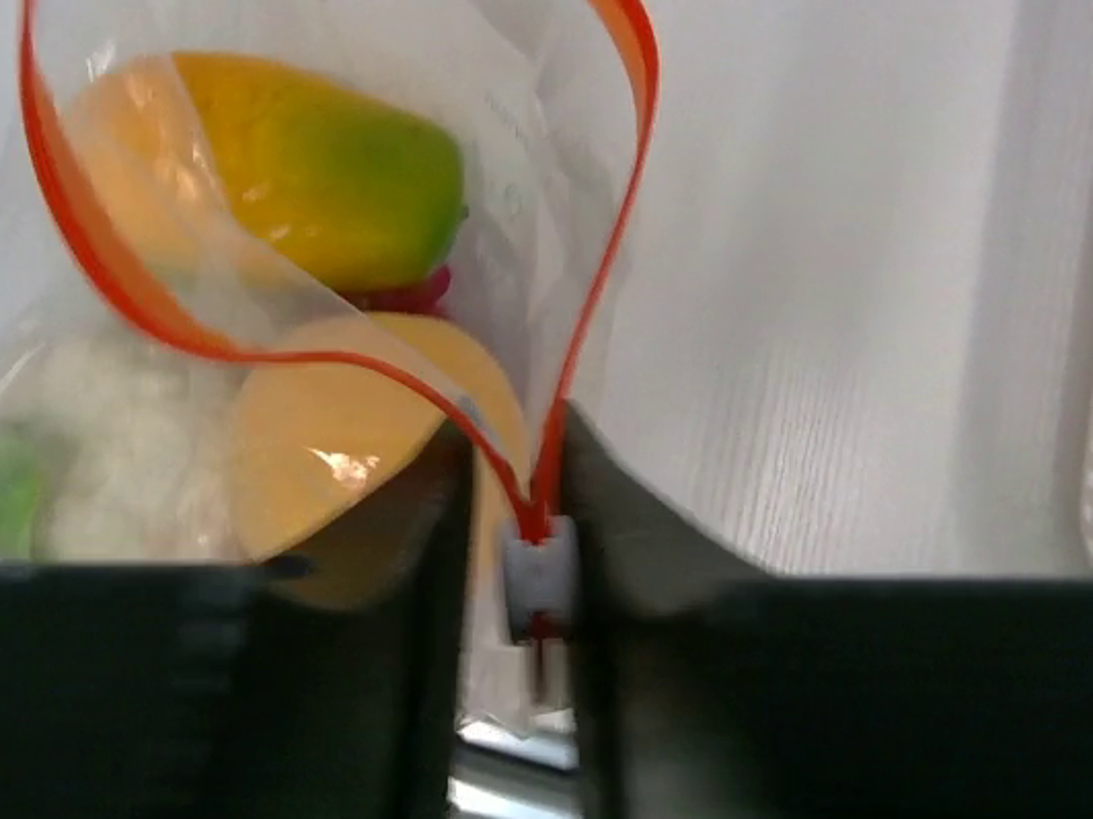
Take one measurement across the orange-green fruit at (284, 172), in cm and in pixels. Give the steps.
Physical size: about 11.3 cm
Edge pixels: (74, 145), (463, 196)
Apparent size = sqrt((463 - 74)^2 + (196 - 145)^2) = 392 px
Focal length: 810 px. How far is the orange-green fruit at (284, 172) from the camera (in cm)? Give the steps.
Depth = focal length * physical size / apparent size = 810 * 11.3 / 392 = 23.3 cm
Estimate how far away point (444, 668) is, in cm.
12.0
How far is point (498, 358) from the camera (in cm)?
29.7
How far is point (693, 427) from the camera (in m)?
0.293
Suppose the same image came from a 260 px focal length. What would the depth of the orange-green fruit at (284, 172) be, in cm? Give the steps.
Depth = focal length * physical size / apparent size = 260 * 11.3 / 392 = 7.5 cm
